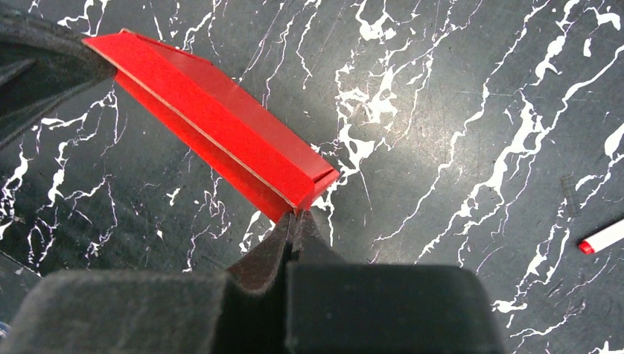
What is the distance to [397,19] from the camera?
0.22 m

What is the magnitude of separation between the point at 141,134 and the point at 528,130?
28.6 cm

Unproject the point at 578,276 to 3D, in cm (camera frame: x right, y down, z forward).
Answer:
(19.4, 7.3, 23.1)

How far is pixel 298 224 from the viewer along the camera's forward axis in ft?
0.40

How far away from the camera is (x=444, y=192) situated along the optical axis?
23.4 centimetres

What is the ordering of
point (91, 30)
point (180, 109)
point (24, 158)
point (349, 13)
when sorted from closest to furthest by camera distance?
point (180, 109)
point (349, 13)
point (91, 30)
point (24, 158)

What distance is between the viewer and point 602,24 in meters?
0.21

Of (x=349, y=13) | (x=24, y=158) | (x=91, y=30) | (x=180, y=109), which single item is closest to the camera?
(x=180, y=109)

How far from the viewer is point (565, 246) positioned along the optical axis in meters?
0.23

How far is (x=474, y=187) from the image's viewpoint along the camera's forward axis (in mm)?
231

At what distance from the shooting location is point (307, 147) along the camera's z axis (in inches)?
8.34

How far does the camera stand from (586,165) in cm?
22.1

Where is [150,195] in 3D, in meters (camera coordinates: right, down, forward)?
(-0.130, 0.015, 0.259)

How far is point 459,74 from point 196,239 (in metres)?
0.23

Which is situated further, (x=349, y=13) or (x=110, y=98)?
(x=110, y=98)

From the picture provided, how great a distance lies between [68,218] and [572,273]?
39.9cm

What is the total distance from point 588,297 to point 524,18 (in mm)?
204

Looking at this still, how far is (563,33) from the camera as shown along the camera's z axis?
0.21m

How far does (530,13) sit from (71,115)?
0.35 m

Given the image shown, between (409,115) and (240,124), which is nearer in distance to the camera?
(240,124)

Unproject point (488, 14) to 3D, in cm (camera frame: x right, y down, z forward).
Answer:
(11.8, -10.9, 21.5)

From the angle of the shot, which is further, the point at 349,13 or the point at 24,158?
the point at 24,158

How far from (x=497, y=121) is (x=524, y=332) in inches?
6.33
